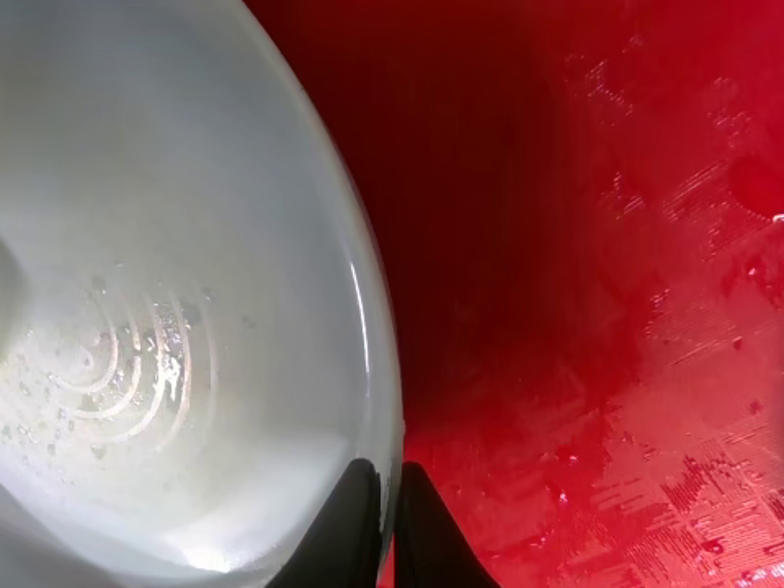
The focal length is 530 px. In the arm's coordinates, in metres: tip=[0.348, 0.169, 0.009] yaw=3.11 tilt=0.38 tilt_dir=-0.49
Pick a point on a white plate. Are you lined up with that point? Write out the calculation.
White plate: pixel (187, 324)
Where the gripper would land: (402, 453)
Gap right in the image ≈ -0.049 m
Gap up in the image ≈ 0.022 m
Image right, in the arm's axes = (cos(yaw), sin(yaw)) = (cos(3.11), sin(3.11)) = (-1.000, 0.032)
Image up, in the arm's axes = (-sin(yaw), cos(yaw)) = (-0.032, -1.000)
Move = gap right * image right + gap up * image up = -0.049 * (-1.000, 0.032) + 0.022 * (-0.032, -1.000) = (0.048, -0.024) m
Goal = tip + move = (0.348, 0.169) + (0.048, -0.024) = (0.396, 0.145) m
Length of the move = sqrt(0.048^2 + (-0.024)^2) = 0.054 m
Lined up (within 0.02 m)? 0.054 >= 0.02, so no
